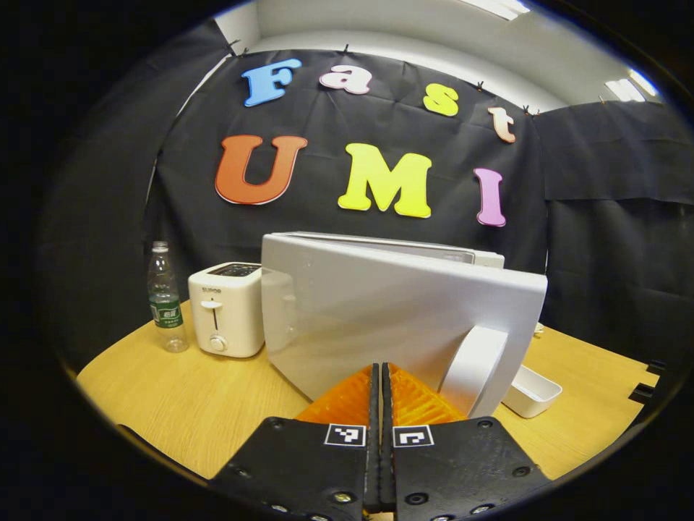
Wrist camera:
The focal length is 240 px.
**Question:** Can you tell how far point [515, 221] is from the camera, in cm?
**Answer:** It's 81.4 cm away.

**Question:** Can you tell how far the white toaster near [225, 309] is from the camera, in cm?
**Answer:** It's 31.7 cm away.

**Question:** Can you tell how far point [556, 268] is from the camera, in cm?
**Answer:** It's 73.5 cm away.

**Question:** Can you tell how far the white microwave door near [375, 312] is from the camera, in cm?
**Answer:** It's 15.8 cm away.

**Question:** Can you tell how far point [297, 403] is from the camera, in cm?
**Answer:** It's 24.8 cm away.

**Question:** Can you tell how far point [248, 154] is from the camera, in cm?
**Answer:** It's 66.2 cm away.

